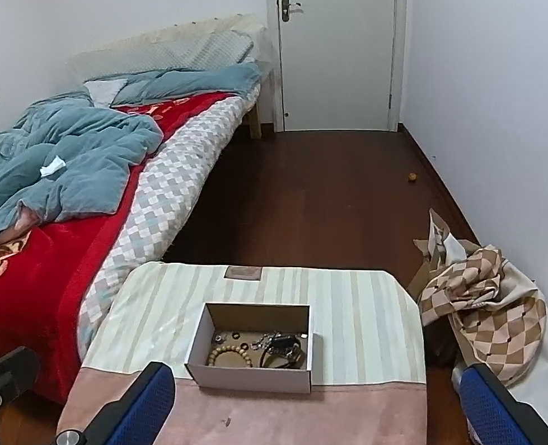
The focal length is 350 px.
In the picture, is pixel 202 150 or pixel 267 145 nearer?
pixel 202 150

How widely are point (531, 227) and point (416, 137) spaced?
4.527ft

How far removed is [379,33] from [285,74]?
728 millimetres

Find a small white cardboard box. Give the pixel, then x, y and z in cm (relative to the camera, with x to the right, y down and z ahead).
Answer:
(197, 341), at (-12.2, 18.0, 50.1)

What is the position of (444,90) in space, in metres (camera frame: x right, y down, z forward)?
(0.851, -0.712, 1.540)

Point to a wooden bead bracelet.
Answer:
(230, 354)

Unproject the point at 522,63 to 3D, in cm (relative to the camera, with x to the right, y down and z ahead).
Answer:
(77.5, -55.9, 82.3)

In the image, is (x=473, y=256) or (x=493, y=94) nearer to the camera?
(x=473, y=256)

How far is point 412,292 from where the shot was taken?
1.05 metres

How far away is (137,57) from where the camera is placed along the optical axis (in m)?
2.19

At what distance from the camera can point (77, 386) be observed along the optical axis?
19.50 inches

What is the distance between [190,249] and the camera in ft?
4.96

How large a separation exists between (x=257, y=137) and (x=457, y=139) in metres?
1.48

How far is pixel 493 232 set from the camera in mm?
1133

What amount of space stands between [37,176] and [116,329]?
0.77 meters

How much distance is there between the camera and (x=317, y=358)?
0.52 metres

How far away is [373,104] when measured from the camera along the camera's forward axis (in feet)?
7.91

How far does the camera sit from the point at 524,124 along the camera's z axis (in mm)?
874

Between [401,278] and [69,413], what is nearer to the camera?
[69,413]
